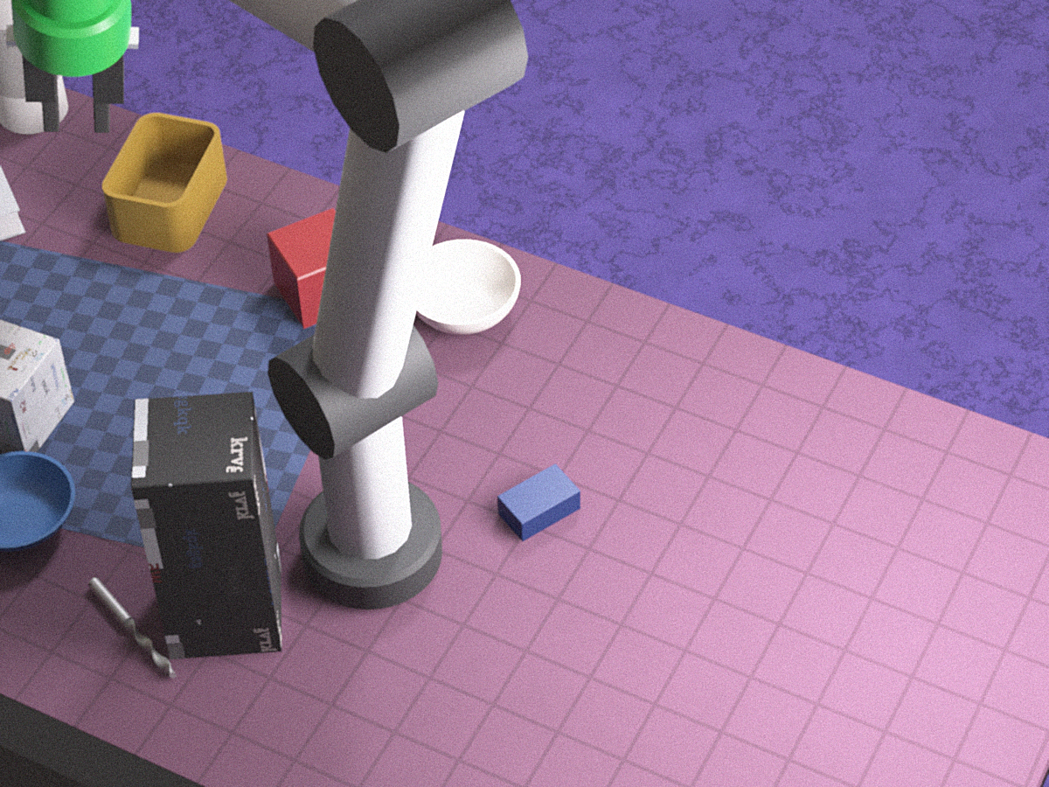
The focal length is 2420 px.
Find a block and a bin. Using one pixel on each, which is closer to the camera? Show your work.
Block: at (538, 502), depth ≈ 174.6 cm
Bin: at (165, 182), depth ≈ 199.7 cm
Compare the depths: 174.6 < 199.7
Answer: block
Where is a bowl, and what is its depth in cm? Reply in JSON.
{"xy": [467, 287], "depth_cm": 191.1}
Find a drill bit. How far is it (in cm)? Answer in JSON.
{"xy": [129, 625], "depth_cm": 170.2}
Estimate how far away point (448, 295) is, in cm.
190.6
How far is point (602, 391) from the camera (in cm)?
184.3
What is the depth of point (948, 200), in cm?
322.0
